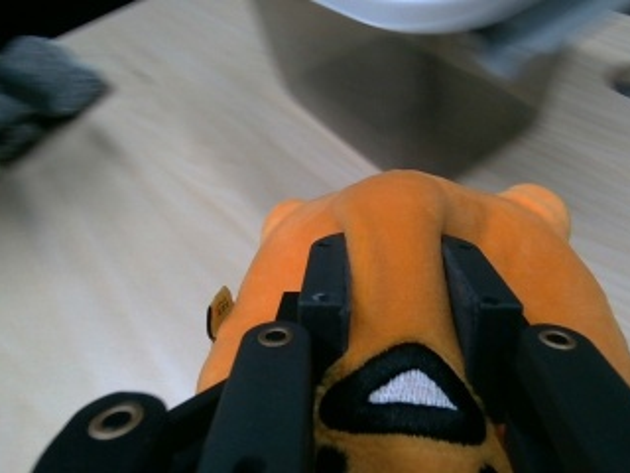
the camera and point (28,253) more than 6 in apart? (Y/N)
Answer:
Y
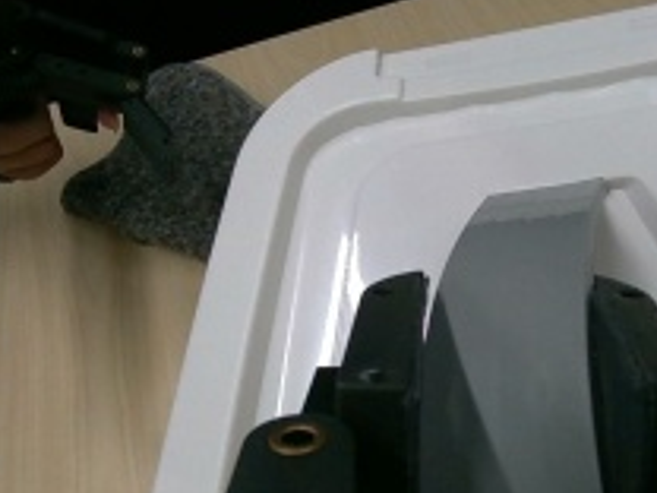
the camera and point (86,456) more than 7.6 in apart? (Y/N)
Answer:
Y
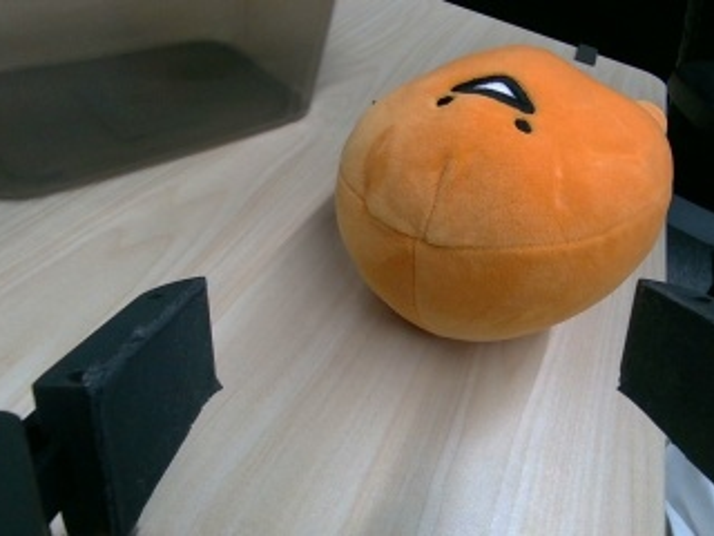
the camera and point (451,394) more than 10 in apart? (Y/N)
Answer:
N
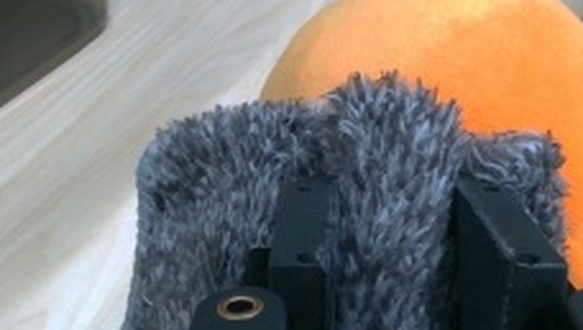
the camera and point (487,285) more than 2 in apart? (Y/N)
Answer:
Y
